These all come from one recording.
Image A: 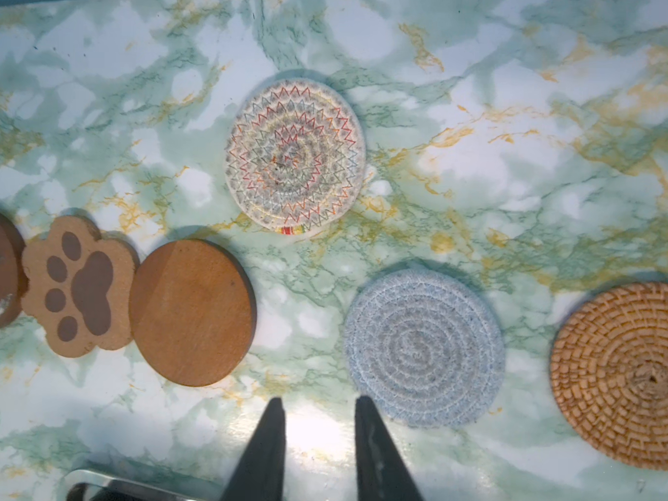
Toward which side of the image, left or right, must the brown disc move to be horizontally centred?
left
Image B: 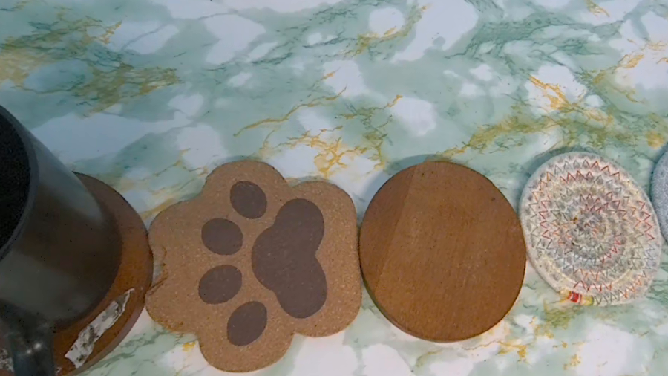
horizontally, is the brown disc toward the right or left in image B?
right
